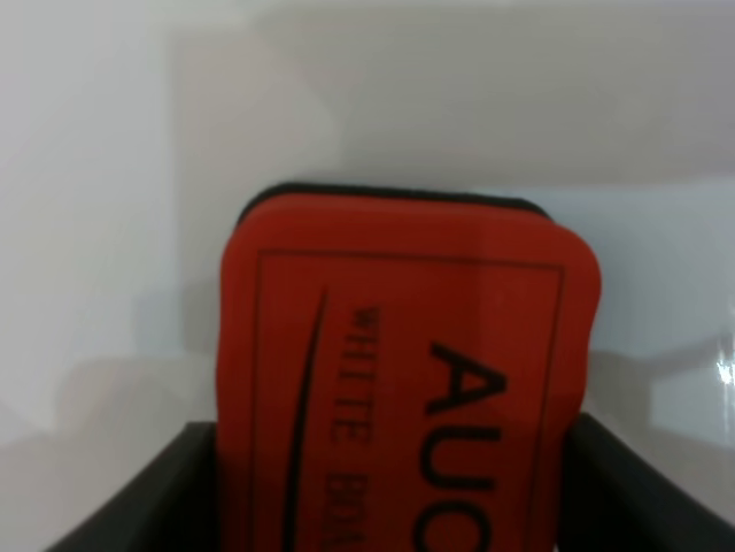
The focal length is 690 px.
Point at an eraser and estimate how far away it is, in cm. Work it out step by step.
Position in the image: (402, 381)
Endpoints: (216, 366), (585, 385)
Apparent size = sqrt((585 - 216)^2 + (385 - 366)^2) = 369 px
True size ≈ 5.8 cm
Depth = focal length * true size / apparent size = 690 * 5.8 / 369 = 10.8 cm
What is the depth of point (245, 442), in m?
0.108
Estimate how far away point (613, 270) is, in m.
0.128
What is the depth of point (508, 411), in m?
0.109
